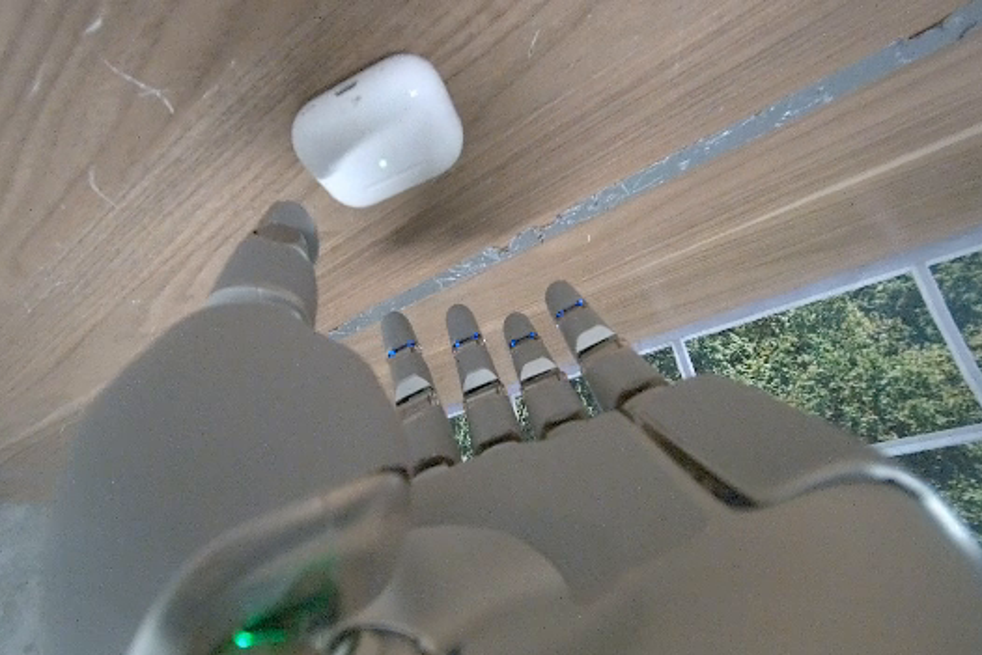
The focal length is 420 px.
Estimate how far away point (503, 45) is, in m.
0.146
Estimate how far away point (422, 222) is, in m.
0.219
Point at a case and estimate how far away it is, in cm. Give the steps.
Pixel: (378, 127)
Endpoints: (307, 169), (451, 97)
Span in the image = √((451 − 307)² + (169 − 97)²) = 161 px
Actual span ≈ 5.6 cm
Distance = focal length × actual span / span in the image = 420 × 5.6 / 161 = 14.6 cm
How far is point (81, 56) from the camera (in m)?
0.126
